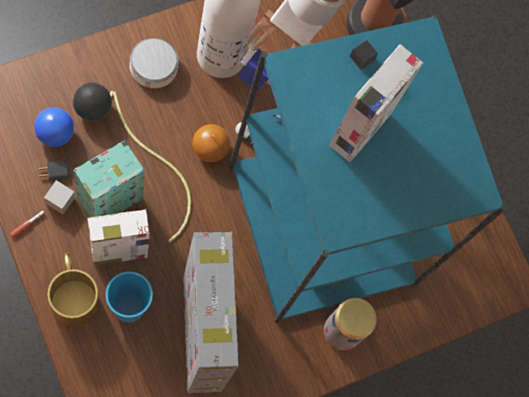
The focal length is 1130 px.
* **distance from the ball near (54, 126) to the mug near (73, 296):** 1 ft
* **estimated depth of the mug near (73, 296):** 6 ft
* **the box near (210, 313) depth:** 5 ft
* **lens-to-ball near (54, 126) distance:** 6 ft
